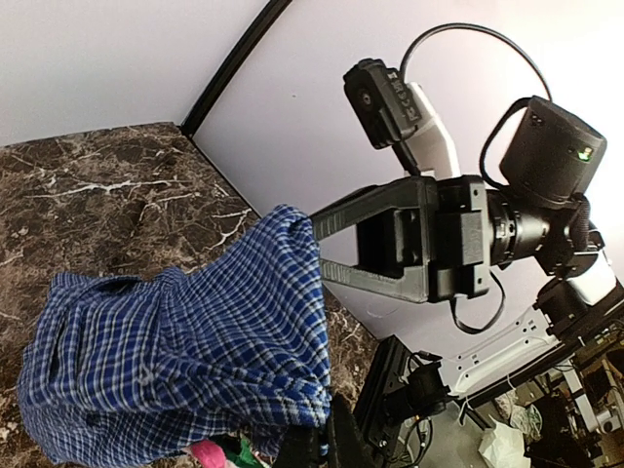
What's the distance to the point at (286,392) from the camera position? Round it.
0.08 m.
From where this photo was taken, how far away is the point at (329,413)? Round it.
0.08 m.
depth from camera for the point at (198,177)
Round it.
0.66 m.
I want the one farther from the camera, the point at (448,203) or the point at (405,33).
The point at (405,33).
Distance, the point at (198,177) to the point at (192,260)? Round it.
0.22 m.
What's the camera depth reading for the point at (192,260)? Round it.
0.52 m.
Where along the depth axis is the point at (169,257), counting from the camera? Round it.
0.49 m.
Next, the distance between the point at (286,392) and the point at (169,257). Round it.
0.46 m.
